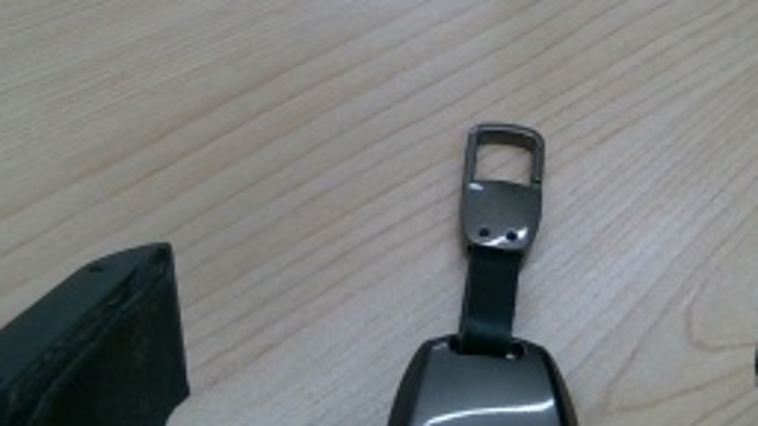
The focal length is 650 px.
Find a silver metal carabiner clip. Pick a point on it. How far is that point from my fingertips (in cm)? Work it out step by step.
Where the fingertips would meet: pixel (457, 273), depth ≈ 11.4 cm
Silver metal carabiner clip: pixel (501, 205), depth ≈ 16.2 cm
Forward = object depth − fingertip depth = 16.2 − 11.4 = 4.8 cm
Right of the fingertips ≈ 1.5 cm
Down from the fingertips ≈ -1.4 cm
Total distance = √(forward² + right² + down²) = √(4.8² + 1.5² + (-1.4)²) = 5.2 cm
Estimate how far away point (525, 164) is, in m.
0.179
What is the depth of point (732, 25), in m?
0.205
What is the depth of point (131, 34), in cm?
20.6
